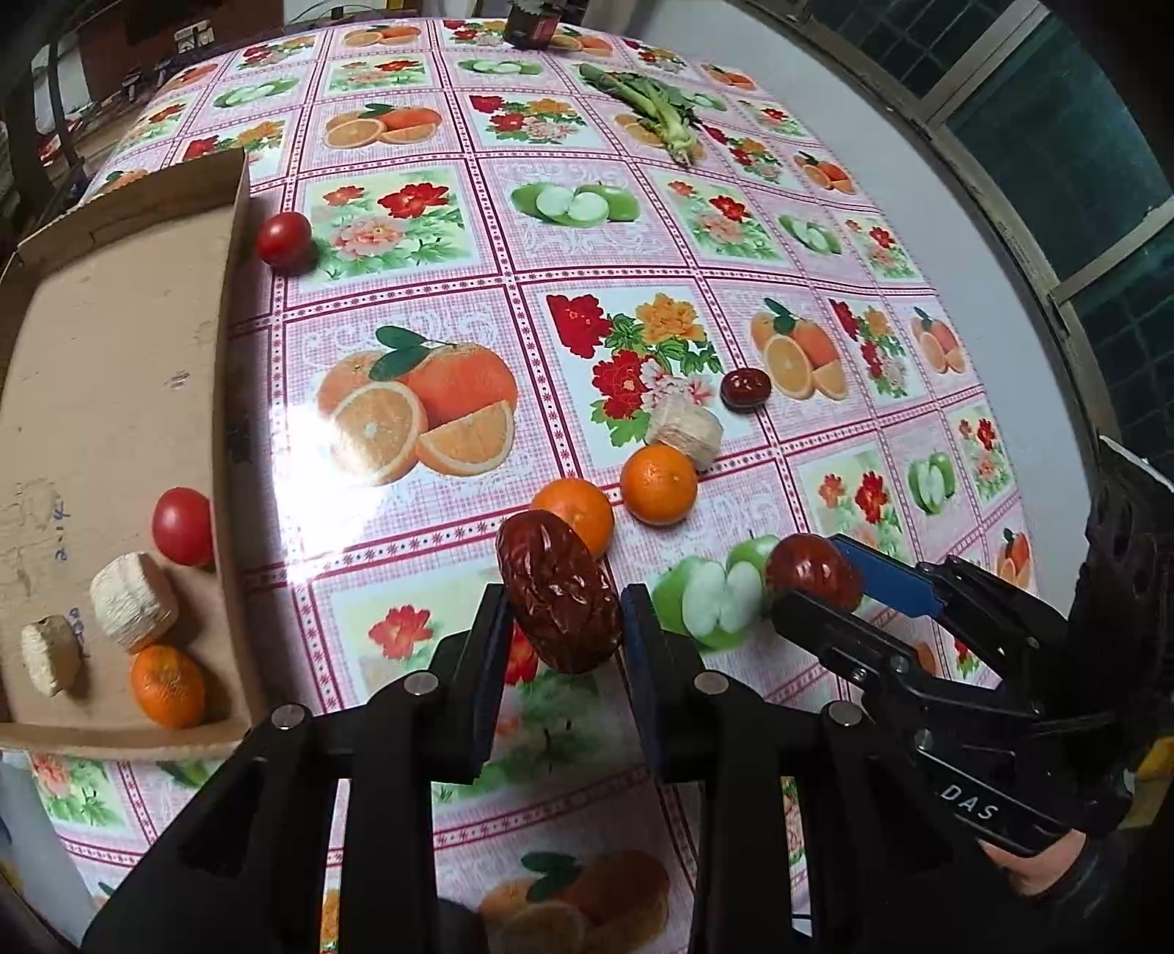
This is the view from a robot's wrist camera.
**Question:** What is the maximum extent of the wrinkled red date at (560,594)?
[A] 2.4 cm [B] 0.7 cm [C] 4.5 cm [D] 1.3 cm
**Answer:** [C] 4.5 cm

